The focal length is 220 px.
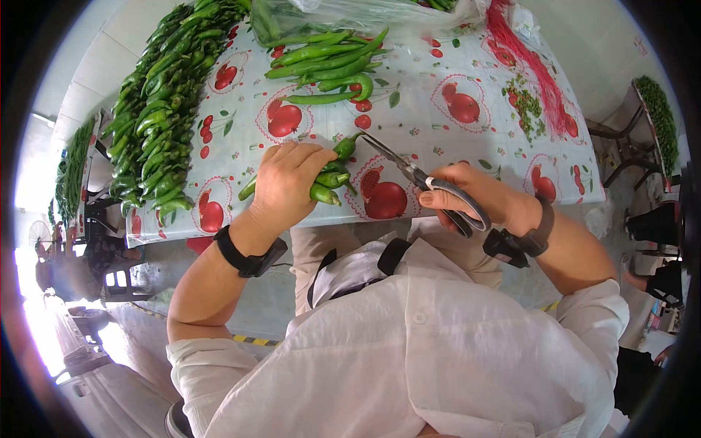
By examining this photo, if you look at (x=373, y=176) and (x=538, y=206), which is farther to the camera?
(x=373, y=176)

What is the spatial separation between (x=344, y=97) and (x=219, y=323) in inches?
15.07

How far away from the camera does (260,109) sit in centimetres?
33.6

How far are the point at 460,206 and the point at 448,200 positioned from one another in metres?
0.014

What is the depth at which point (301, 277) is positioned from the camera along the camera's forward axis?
19.38 inches

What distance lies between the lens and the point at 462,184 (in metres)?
0.227

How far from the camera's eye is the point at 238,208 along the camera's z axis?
33.3 cm

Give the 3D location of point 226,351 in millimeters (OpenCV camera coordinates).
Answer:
(-156, 160, 201)

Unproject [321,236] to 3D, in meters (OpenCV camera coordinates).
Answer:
(-0.080, 0.043, 0.525)

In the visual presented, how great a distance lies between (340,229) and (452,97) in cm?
43.1

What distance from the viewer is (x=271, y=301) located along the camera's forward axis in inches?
42.31

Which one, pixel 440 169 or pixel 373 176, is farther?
pixel 373 176

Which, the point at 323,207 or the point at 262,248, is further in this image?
the point at 323,207

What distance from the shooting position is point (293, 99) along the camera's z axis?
12.43 inches

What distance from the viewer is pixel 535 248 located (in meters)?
0.194

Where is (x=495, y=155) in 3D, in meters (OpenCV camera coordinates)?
(0.228, -0.102, 0.301)

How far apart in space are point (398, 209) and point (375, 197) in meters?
0.037

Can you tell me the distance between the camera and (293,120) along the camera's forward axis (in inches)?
12.95

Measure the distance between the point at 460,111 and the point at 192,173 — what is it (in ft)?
1.634

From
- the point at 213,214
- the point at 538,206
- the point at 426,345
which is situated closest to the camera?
the point at 426,345

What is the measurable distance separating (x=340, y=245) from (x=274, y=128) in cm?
31.3

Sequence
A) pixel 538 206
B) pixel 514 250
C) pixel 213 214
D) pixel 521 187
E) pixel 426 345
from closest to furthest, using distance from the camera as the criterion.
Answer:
1. pixel 426 345
2. pixel 538 206
3. pixel 514 250
4. pixel 521 187
5. pixel 213 214

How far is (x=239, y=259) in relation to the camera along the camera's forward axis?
24.7 centimetres
